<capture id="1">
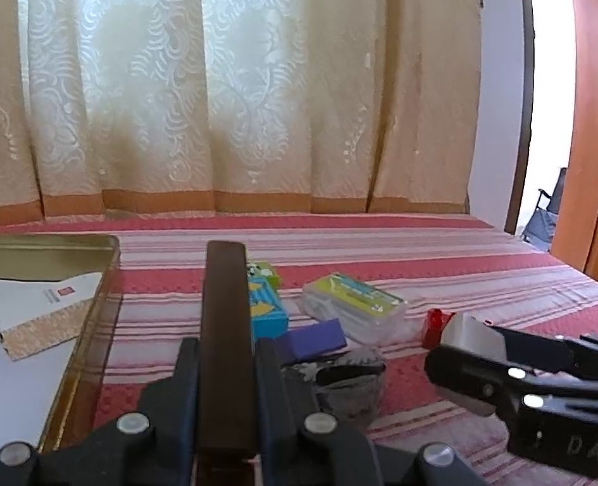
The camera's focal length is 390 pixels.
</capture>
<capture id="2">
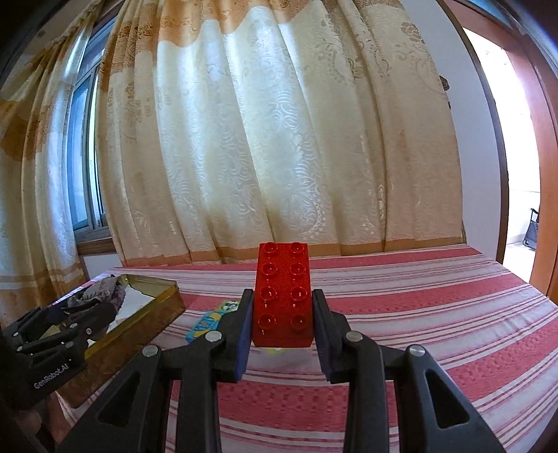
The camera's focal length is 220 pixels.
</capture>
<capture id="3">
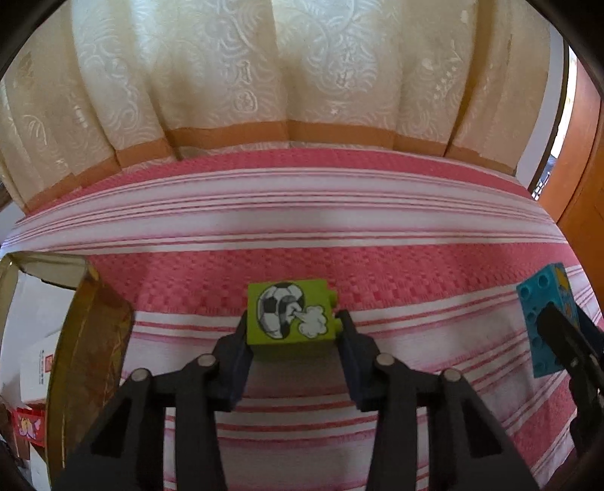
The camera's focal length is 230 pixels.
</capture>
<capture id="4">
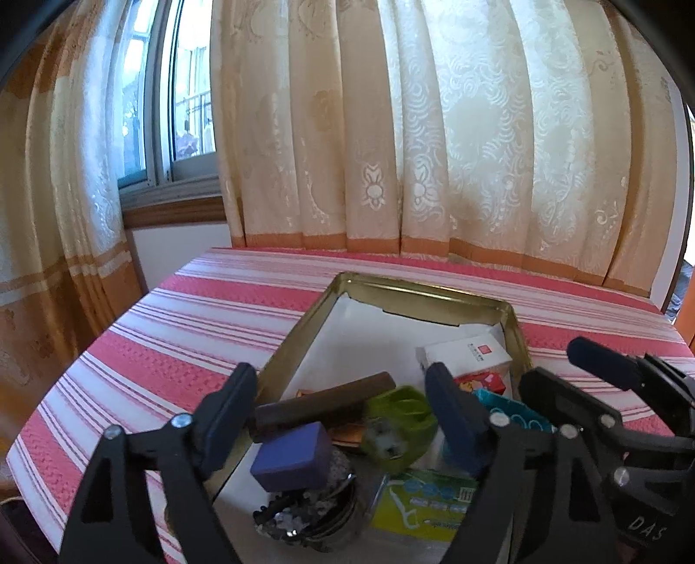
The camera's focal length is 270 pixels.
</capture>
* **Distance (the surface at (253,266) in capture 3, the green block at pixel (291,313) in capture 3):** 6.3 centimetres
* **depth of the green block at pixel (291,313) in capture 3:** 10.1 centimetres
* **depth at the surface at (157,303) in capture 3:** 13.3 centimetres
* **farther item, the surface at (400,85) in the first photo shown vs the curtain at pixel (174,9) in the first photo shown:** The surface at (400,85) in the first photo shown
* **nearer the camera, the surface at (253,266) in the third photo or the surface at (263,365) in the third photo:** The surface at (263,365) in the third photo
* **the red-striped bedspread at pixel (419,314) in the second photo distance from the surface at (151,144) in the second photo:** 70.5 centimetres
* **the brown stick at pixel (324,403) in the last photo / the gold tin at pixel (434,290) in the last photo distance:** 18.3 centimetres
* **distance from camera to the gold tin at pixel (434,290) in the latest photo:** 27.9 centimetres
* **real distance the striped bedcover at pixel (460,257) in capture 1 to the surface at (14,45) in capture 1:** 65.7 centimetres
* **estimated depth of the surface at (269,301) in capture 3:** 10.5 centimetres
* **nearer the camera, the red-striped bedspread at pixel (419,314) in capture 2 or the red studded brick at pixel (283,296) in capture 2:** The red studded brick
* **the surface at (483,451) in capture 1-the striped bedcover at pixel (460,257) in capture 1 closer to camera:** The surface at (483,451) in capture 1
